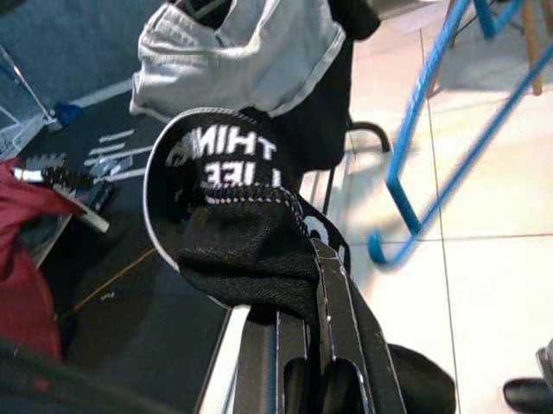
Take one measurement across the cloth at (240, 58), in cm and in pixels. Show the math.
Physical size ≈ 32.1 cm
Opposite edges: (141, 63), (335, 55)
Size in the image = √((335 − 141)² + (63 − 55)²) = 194 px
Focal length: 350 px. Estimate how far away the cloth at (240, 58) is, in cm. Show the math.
Depth = focal length × physical size ÷ size in the image = 350 × 32.1 ÷ 194 = 57.9 cm
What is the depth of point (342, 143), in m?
0.875
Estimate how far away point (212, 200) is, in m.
0.098
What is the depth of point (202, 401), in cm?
94.3
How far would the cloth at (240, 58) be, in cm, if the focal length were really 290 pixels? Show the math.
Depth = focal length × physical size ÷ size in the image = 290 × 32.1 ÷ 194 = 48.0 cm
